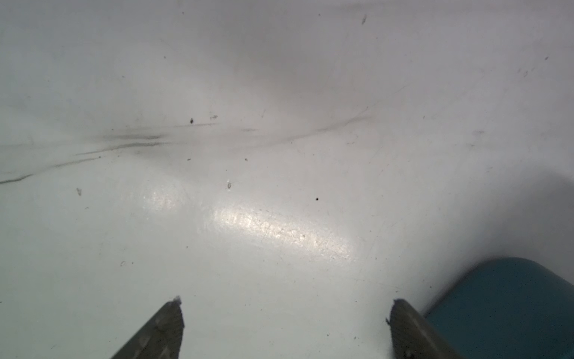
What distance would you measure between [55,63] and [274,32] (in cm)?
9.1

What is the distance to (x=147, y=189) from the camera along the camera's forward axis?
12.5 cm

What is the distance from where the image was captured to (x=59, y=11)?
3.55 inches

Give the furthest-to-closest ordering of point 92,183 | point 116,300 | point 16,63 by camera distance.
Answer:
point 116,300 > point 92,183 > point 16,63

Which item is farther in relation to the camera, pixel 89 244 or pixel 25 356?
pixel 25 356

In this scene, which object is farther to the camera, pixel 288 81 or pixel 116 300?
pixel 116 300

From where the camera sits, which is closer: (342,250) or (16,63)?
(16,63)

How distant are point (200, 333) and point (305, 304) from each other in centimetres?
7.4

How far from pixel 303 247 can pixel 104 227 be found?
0.11 meters

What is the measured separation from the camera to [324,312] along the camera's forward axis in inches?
7.40

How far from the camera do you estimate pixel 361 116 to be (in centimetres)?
13.1

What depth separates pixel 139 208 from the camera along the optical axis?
129 mm

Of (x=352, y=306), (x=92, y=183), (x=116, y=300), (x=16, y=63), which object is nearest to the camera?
(x=16, y=63)

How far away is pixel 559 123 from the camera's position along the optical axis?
0.513 feet

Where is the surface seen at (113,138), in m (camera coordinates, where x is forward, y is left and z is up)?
(0.112, 0.081, 0.018)

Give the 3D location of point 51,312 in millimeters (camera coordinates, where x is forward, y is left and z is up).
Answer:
(144, 137, -72)

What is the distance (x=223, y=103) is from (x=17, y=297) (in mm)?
154

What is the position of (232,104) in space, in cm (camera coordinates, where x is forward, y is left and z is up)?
(11.7, 2.6, 3.3)

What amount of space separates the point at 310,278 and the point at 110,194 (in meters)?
0.13

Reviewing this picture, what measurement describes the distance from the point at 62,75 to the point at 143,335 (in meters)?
0.10

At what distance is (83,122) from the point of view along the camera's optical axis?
0.352 ft

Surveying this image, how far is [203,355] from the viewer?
0.599 ft

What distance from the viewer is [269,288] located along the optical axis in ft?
0.55
